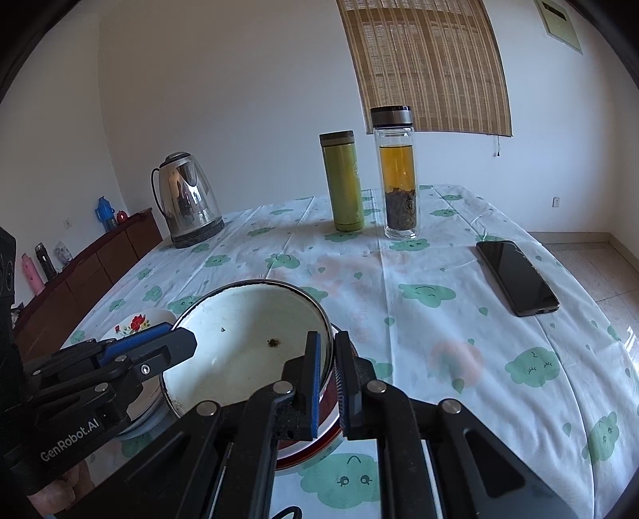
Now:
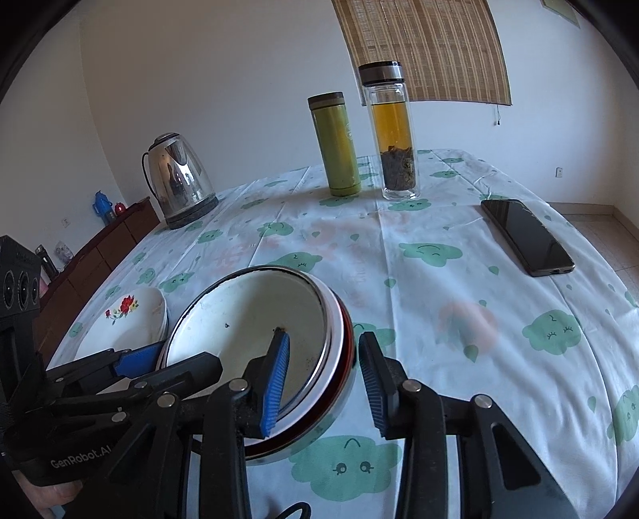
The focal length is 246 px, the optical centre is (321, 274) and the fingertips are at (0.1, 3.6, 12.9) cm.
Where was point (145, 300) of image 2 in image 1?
[158, 321]
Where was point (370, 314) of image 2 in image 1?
[371, 349]
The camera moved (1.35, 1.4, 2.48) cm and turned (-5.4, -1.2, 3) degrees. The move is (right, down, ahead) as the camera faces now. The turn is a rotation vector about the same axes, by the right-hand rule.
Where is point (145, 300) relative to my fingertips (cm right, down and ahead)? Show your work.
In image 1: (158, 321)
Lens distortion: too large to triangulate
Estimated depth: about 23.4 cm
Right of the camera: about -20.8 cm
Down from the camera: about 3.0 cm
From the fingertips = (right, down, depth) - fingertips = (-20.8, 3.0, 23.4) - (0.1, 3.6, 12.9) = (-20.9, -0.6, 10.5) cm
Between the fingers? no
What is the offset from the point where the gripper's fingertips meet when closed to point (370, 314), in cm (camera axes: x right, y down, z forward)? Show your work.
In image 1: (371, 349)
Lens distortion: small
Without the rotation = (371, 349) rotated by (5.4, 1.2, -3) degrees = (378, 322)
Parallax in x = 378 - 370 = 8 px, too small to triangulate
Estimated depth: about 19.8 cm
Right of the camera = (x - centre x) * depth / focal length = (370 - 321) * 19.8 / 246 = 3.9 cm
Down from the camera = (y - centre y) * depth / focal length = (314 - 274) * 19.8 / 246 = 3.2 cm
From the fingertips = (right, down, depth) - fingertips = (3.9, 3.2, 19.8) - (0.1, 3.6, 12.9) = (3.8, -0.4, 6.9) cm
Between the fingers? no
